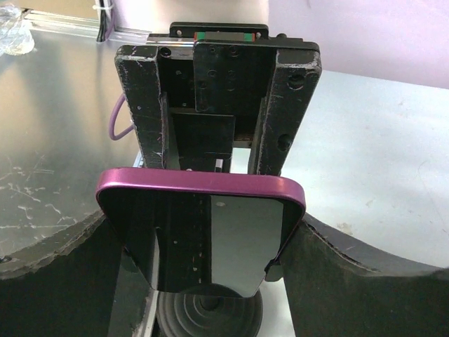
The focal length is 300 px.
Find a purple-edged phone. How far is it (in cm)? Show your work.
Location: (203, 224)
Opposite edges: (113, 228), (287, 238)
Apparent size = √((287 - 113)² + (238 - 228)²) = 174 px
Physical size ≈ 6.8 cm
Distance from the camera = focal length × physical size / apparent size = 300 × 6.8 / 174 = 11.7 cm
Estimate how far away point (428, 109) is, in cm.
59.7
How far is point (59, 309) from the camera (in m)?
0.080
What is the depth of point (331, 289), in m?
0.082
